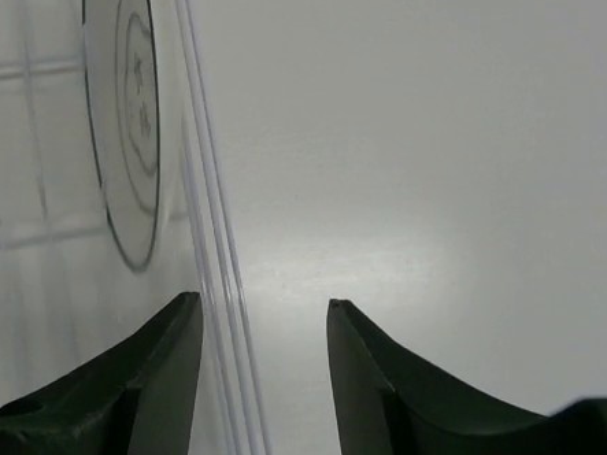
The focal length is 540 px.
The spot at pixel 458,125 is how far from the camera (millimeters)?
389 mm

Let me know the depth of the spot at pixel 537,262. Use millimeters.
386 mm

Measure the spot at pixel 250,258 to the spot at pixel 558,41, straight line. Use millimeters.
283 mm

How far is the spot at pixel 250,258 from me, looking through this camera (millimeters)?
348 mm

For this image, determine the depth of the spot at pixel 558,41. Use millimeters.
414 mm

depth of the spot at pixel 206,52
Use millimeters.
362 mm

